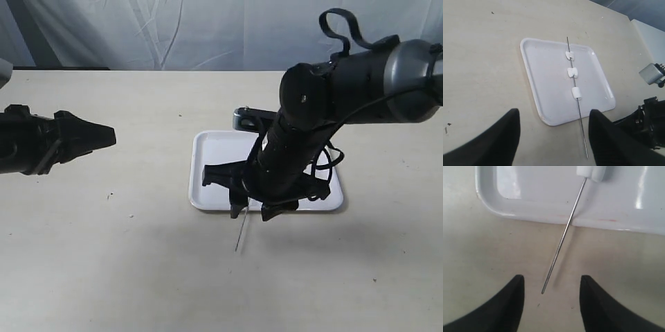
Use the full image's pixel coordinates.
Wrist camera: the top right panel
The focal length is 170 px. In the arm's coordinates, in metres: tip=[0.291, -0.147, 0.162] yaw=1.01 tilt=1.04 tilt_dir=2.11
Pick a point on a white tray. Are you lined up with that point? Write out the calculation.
White tray: pixel (547, 79)
Spot straight below the gripper: (479, 146)
Gap right in the image ≈ 0.110 m
Gap up in the image ≈ 0.140 m
Image right, in the arm's axes = (cos(yaw), sin(yaw)) = (cos(1.01), sin(1.01)) = (0.532, 0.847)
Image up, in the arm's axes = (-sin(yaw), cos(yaw)) = (-0.847, 0.532)
Move = gap right × image right + gap up × image up = 0.110 × (0.532, 0.847) + 0.140 × (-0.847, 0.532) = (-0.060, 0.168) m
Goal = tip + move = (0.291, -0.147) + (-0.060, 0.168) = (0.231, 0.021) m
Length of the move = √((-0.060)² + 0.168²) = 0.178 m
Lined up (within 0.02 m)? 0.178 ≥ 0.02, so no
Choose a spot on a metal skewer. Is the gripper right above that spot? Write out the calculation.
Metal skewer: pixel (582, 128)
Spot straight below the gripper: (479, 146)
Gap right in the image ≈ 0.199 m
Gap up in the image ≈ 0.050 m
Image right, in the arm's axes = (cos(yaw), sin(yaw)) = (cos(1.01), sin(1.01)) = (0.532, 0.847)
Image up, in the arm's axes = (-sin(yaw), cos(yaw)) = (-0.847, 0.532)
Move = gap right × image right + gap up × image up = 0.199 × (0.532, 0.847) + 0.050 × (-0.847, 0.532) = (0.064, 0.195) m
Goal = tip + move = (0.291, -0.147) + (0.064, 0.195) = (0.355, 0.048) m
Length of the move = √(0.064² + 0.195²) = 0.205 m
Lined up (within 0.02 m)? 0.205 ≥ 0.02, so no
